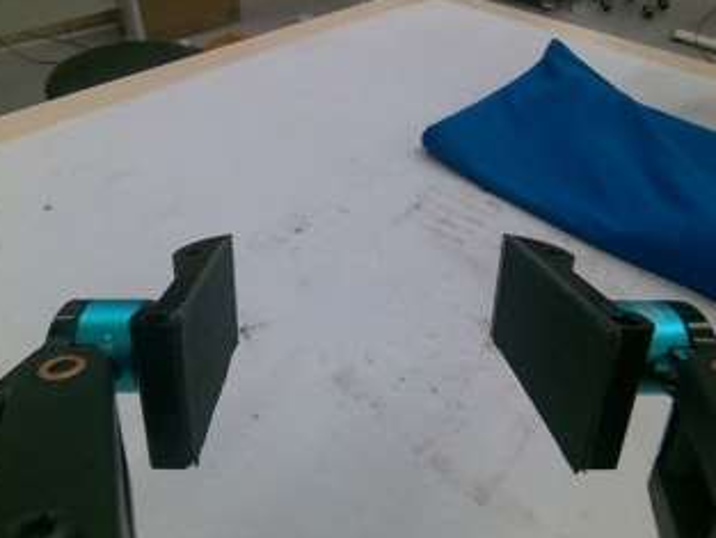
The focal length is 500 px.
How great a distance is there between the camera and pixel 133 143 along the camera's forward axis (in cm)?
33.5

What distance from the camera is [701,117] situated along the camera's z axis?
0.425m

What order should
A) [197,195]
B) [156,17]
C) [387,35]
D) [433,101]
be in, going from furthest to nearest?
[156,17], [387,35], [433,101], [197,195]

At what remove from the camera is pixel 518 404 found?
0.213 m

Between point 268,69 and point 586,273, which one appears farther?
point 268,69

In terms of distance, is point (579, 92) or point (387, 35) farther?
point (387, 35)

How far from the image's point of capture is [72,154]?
32.0cm

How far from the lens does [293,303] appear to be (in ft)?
0.795

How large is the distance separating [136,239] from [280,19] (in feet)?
7.678

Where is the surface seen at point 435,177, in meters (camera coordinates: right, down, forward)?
(0.050, -0.060, 0.331)

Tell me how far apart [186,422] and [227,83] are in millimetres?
388

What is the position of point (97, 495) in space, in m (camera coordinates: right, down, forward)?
(-0.026, 0.023, 0.048)

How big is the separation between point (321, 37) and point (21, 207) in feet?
1.099

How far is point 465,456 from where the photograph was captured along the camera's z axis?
0.195m

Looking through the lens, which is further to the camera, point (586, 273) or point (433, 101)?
point (433, 101)

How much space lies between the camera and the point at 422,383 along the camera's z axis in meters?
0.216

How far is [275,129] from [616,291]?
244mm

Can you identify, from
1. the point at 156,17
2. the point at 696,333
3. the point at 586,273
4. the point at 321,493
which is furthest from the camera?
the point at 156,17

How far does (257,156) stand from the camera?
0.333m

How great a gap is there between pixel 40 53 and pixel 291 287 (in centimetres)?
221.4

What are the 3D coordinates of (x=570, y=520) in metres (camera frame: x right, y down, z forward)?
(0.075, 0.089, 0.181)

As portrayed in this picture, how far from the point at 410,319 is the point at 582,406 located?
15.8 cm

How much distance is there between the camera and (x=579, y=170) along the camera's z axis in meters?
0.334
